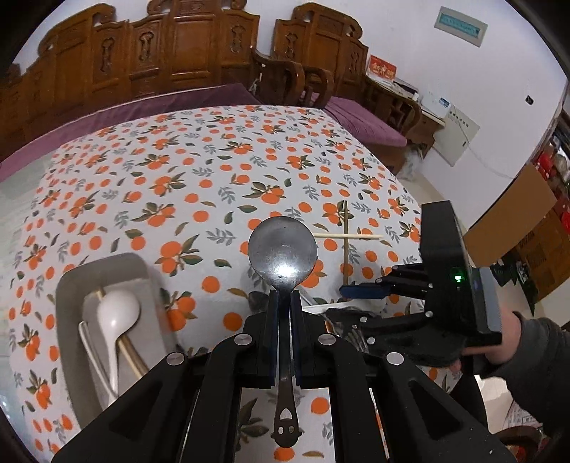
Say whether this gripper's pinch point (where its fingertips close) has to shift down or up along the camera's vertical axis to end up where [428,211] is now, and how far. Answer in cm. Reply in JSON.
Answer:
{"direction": "up", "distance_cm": 5.9}

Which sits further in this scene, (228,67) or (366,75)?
(366,75)

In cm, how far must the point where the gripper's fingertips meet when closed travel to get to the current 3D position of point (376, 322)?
10.2

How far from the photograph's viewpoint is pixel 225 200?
313 mm

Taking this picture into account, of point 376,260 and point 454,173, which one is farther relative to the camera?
point 454,173

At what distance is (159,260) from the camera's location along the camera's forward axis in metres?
0.235

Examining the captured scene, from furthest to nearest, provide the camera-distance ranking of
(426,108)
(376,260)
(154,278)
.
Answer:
(426,108) → (376,260) → (154,278)

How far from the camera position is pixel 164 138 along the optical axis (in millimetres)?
377

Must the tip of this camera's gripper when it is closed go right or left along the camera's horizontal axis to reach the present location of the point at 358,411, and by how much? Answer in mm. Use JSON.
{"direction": "right", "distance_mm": 21}

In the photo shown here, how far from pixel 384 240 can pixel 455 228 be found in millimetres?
237

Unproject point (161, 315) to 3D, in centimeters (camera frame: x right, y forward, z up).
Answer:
(-12.6, 18.9, -7.5)

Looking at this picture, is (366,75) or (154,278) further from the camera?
(366,75)

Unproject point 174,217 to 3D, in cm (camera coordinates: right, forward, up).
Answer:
(-15.2, 27.5, 3.5)

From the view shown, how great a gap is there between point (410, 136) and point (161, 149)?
1.337 metres

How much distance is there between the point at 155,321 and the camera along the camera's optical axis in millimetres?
194

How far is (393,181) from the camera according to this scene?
46.9cm

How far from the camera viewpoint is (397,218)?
387 millimetres

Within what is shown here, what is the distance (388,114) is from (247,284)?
1393 mm

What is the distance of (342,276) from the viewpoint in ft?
0.927

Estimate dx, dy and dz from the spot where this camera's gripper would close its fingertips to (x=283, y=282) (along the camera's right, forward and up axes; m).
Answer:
(-0.001, 0.007, 0.009)

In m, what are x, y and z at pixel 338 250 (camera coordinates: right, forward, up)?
(0.077, 0.306, -0.012)

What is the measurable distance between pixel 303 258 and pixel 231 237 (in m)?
0.158

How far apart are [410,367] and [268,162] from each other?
15.35 inches

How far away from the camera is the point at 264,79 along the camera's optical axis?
790mm

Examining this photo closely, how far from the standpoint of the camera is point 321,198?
0.363 meters

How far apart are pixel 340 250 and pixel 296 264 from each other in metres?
0.179

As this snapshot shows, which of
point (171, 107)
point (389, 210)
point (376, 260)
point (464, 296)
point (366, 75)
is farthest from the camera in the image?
point (366, 75)
